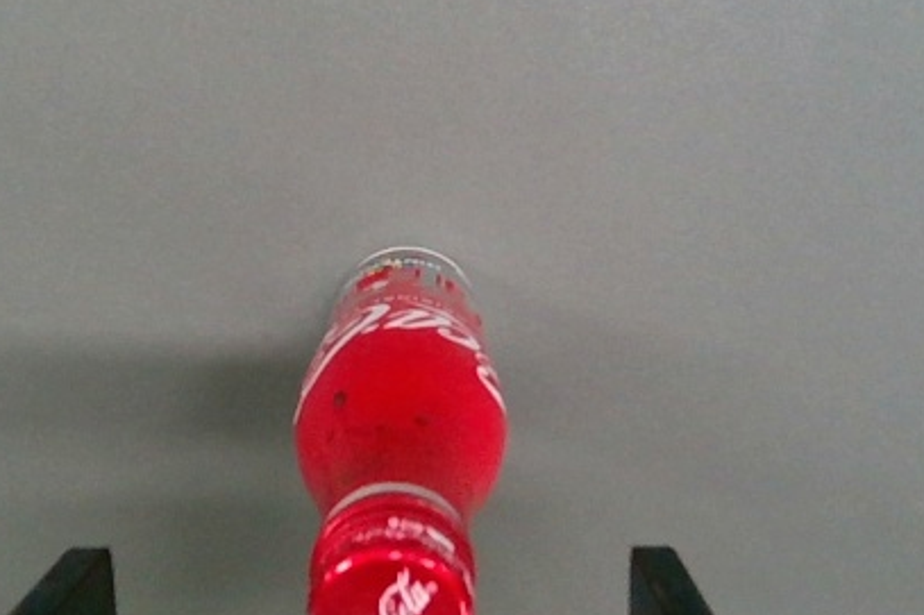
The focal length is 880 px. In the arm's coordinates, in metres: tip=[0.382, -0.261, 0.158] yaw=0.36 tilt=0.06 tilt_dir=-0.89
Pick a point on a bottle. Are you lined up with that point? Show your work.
Bottle: pixel (402, 411)
Spot straight below the gripper: (362, 564)
Offset right in the picture ≈ 0.007 m
Offset up in the picture ≈ 0.022 m
Picture right, in the arm's axes = (cos(yaw), sin(yaw)) = (cos(0.36), sin(0.36)) = (0.936, 0.352)
Picture up, in the arm's axes = (-sin(yaw), cos(yaw)) = (-0.352, 0.936)
Move = offset right * picture right + offset up * picture up = 0.007 * (0.936, 0.352) + 0.022 * (-0.352, 0.936) = (-0.001, 0.023) m
New position = tip + move = (0.382, -0.261) + (-0.001, 0.023) = (0.381, -0.238) m
Length of the move = sqrt((-0.001)^2 + 0.023^2) = 0.023 m
Lined up (within 0.02 m)? 0.023 >= 0.02, so no
